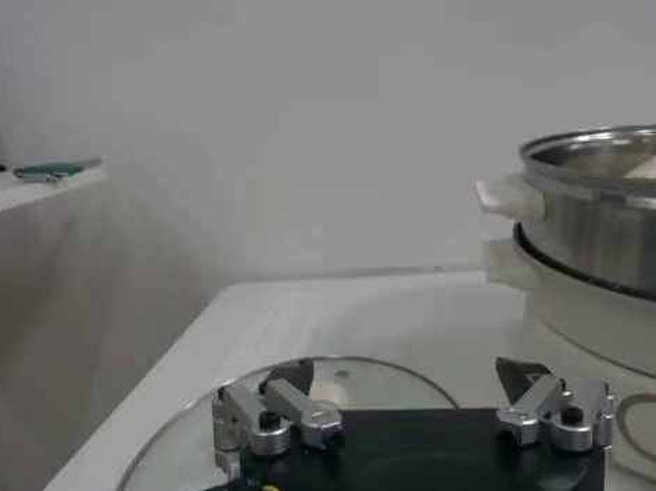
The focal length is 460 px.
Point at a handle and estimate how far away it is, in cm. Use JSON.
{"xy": [509, 199], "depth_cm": 33.9}
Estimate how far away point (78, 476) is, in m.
0.379
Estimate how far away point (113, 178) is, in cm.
69.2
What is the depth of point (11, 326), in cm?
79.7
